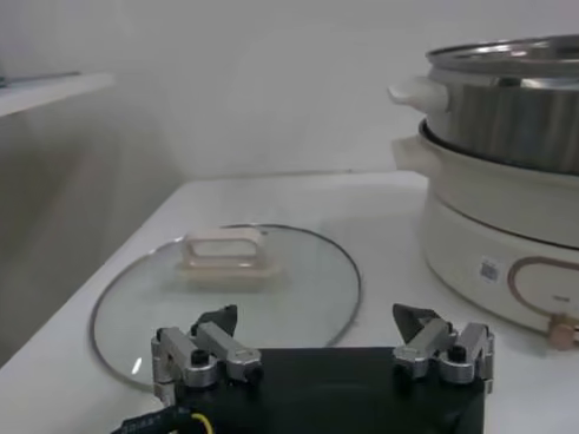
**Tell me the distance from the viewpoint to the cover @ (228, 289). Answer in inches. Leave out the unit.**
16.8

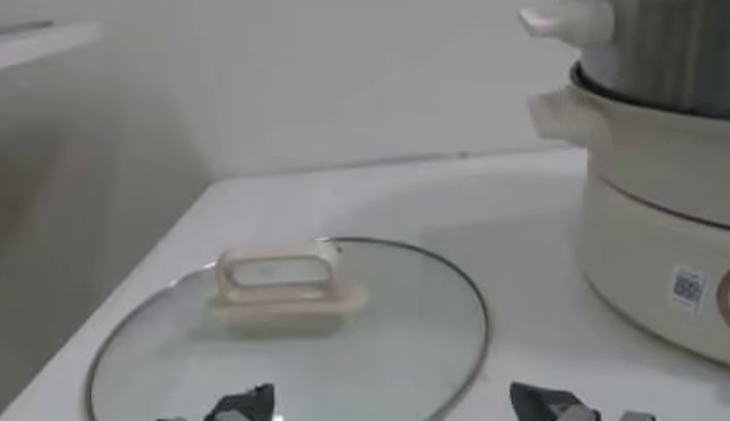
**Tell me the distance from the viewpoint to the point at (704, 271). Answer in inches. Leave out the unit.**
12.4

